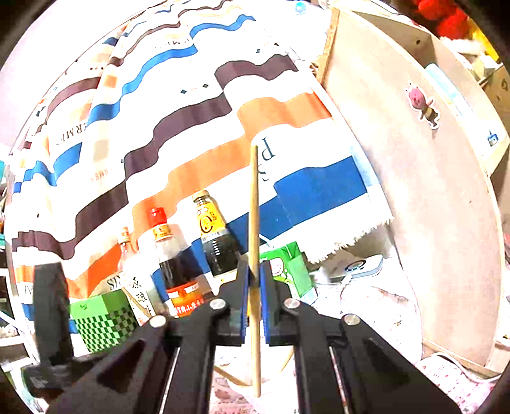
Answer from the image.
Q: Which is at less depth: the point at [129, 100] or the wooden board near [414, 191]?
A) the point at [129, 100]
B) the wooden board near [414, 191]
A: B)
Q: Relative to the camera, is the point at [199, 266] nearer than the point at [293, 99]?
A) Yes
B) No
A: B)
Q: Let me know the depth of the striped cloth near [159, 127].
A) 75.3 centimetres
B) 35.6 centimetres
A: B)
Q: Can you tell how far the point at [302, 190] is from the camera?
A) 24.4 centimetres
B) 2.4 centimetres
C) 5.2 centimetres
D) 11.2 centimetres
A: A)
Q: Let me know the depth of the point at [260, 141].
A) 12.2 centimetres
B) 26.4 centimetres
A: B)
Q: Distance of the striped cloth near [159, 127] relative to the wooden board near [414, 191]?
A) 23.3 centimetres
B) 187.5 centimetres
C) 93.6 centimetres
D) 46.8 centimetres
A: D)
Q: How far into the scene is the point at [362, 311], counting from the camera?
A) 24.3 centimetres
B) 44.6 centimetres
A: A)
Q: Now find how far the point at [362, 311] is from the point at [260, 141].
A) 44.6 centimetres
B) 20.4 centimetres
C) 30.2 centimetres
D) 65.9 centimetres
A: C)
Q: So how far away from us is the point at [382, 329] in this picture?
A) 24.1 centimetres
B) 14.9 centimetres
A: A)
